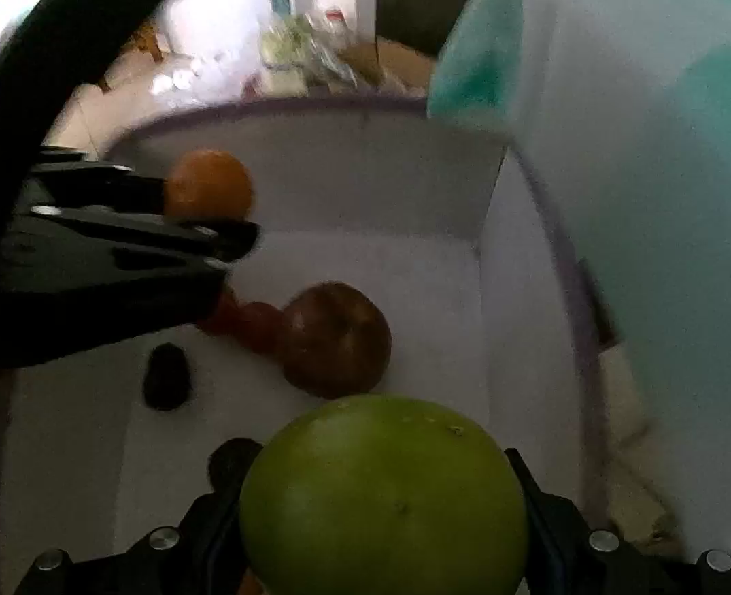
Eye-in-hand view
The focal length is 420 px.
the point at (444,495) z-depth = 2.8 inches
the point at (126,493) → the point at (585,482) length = 10.0 inches
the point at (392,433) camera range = 3.2 inches
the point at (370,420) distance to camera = 3.3 inches
